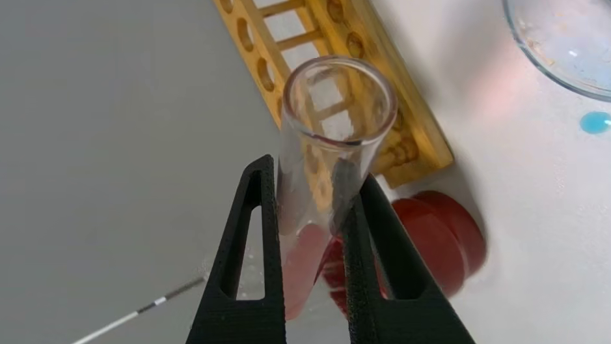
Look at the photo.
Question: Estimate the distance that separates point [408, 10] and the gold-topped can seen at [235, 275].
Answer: I can't find the gold-topped can in this picture.

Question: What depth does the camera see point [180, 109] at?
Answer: 17.9 inches

